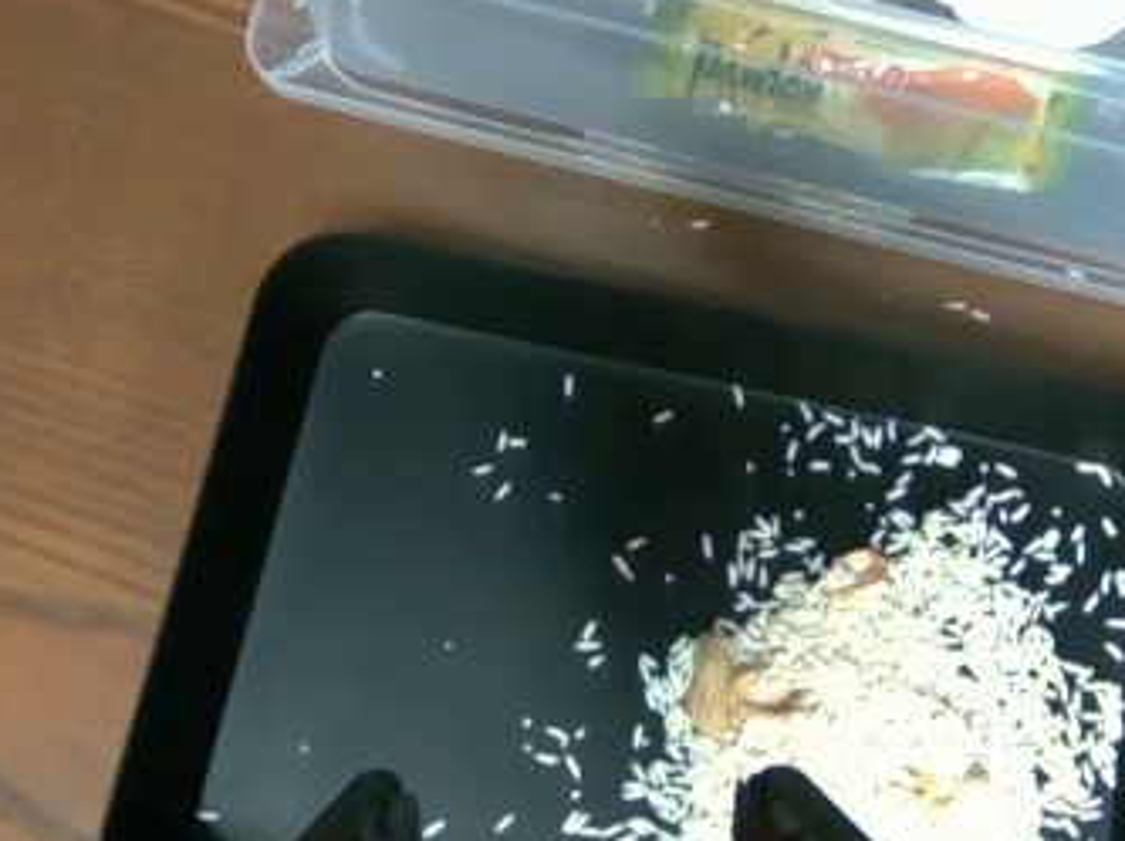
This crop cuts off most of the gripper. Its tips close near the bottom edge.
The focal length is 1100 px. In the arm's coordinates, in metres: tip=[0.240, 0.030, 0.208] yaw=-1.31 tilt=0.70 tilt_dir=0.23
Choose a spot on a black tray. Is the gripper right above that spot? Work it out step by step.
Black tray: pixel (410, 589)
Going straight down, the gripper lands at: (535, 748)
Error right in the picture: about -0.037 m
Error up in the picture: about 0.043 m
Picture right, in the arm's axes = (cos(yaw), sin(yaw)) = (cos(-1.31), sin(-1.31)) = (0.258, -0.966)
Picture up, in the arm's axes = (-sin(yaw), cos(yaw)) = (0.966, 0.258)
Move = error right * picture right + error up * picture up = -0.037 * (0.258, -0.966) + 0.043 * (0.966, 0.258) = (0.032, 0.047) m
Goal = tip + move = (0.240, 0.030) + (0.032, 0.047) = (0.272, 0.077) m
Distance to move = sqrt(0.032^2 + 0.047^2) = 0.057 m
Lined up (within 0.02 m)? 0.057 >= 0.02, so no
